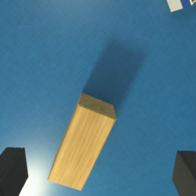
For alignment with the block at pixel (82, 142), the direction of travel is left.
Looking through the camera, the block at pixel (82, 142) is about 22.2 cm away.
